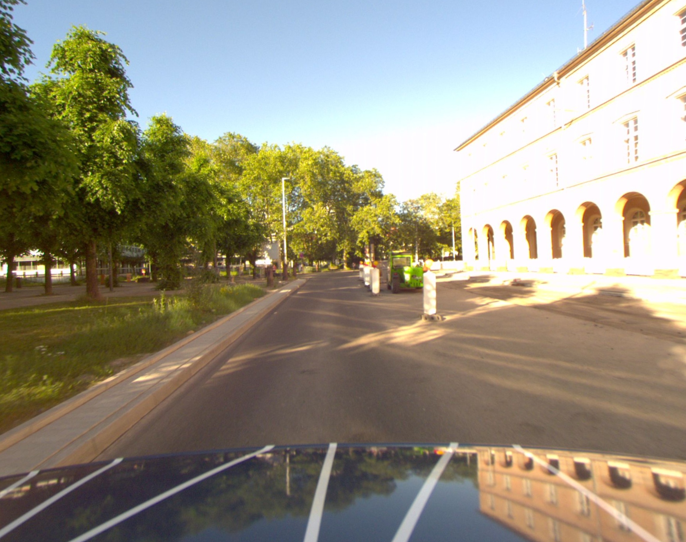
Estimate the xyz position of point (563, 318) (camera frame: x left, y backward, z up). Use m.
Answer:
(-6.33, -10.51, -1.35)

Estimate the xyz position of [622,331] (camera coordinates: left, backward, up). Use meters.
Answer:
(-6.53, -8.58, -1.40)

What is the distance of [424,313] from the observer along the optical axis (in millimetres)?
10974

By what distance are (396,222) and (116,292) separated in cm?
3838

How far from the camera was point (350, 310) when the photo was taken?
11948 millimetres

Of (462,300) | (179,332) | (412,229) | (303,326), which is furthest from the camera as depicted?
(412,229)

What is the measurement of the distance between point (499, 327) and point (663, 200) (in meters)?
15.8

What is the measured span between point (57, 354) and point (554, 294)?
1847 centimetres

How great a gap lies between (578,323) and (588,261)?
18.7m

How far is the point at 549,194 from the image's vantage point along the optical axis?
25937 mm

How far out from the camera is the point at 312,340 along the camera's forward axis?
7667mm

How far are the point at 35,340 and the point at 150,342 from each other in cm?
307

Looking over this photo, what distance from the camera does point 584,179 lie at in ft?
75.4

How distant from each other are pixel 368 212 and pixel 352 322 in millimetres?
39538

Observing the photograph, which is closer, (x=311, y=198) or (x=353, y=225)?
(x=311, y=198)

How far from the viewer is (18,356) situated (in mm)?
6059

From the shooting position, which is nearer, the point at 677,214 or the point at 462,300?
the point at 462,300

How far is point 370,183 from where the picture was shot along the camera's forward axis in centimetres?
5152

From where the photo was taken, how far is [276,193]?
4646 cm

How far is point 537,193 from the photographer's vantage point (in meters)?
27.4

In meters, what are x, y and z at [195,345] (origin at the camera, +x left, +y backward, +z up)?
(2.78, -6.65, -1.40)

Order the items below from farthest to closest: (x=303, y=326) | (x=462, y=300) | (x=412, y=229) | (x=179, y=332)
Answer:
(x=412, y=229)
(x=462, y=300)
(x=303, y=326)
(x=179, y=332)

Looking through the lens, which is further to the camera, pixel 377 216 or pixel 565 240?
pixel 377 216
